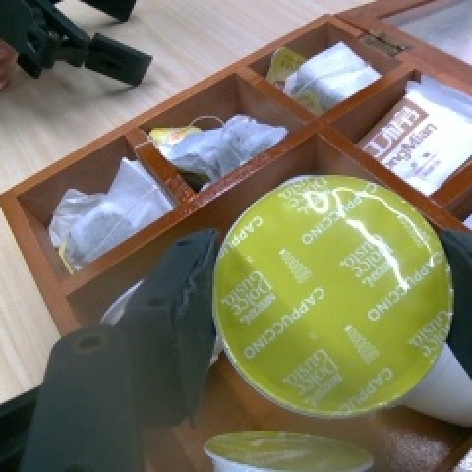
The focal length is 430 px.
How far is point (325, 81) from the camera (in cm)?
21.5
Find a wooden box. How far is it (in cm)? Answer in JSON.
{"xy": [413, 443], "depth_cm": 15.9}
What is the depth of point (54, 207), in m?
0.200
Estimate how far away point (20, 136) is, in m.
0.291
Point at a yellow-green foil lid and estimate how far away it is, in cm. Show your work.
Location: (333, 290)
Edges: (333, 176), (333, 415)
Span in the image = 415 - 176 = 239 px
Actual span ≈ 4.8 cm
Depth = focal length * actual span / span in the image = 430 * 4.8 / 239 = 8.6 cm
